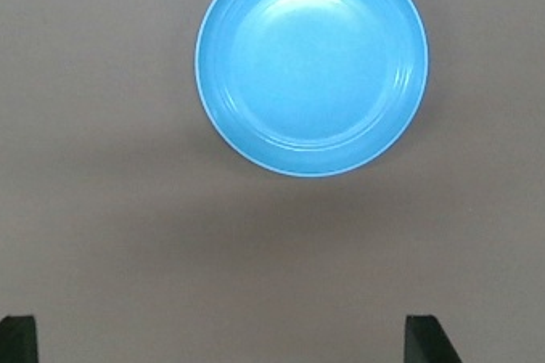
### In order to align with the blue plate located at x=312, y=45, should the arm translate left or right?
Right!

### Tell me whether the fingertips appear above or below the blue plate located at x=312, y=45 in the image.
In the image, the fingertips are below the blue plate located at x=312, y=45.

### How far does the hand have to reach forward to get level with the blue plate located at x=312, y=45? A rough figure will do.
I'd say 39 cm.

